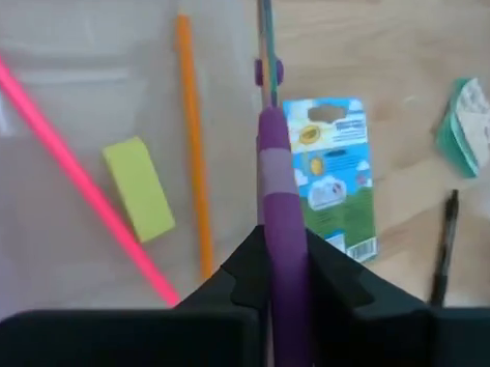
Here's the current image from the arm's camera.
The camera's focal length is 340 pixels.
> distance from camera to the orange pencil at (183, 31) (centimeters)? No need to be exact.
18cm
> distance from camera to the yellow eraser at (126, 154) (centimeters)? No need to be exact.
16cm
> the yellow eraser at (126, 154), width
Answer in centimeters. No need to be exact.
2cm
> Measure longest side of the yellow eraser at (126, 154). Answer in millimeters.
50mm
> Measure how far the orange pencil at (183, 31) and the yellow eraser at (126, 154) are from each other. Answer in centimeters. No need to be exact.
7cm
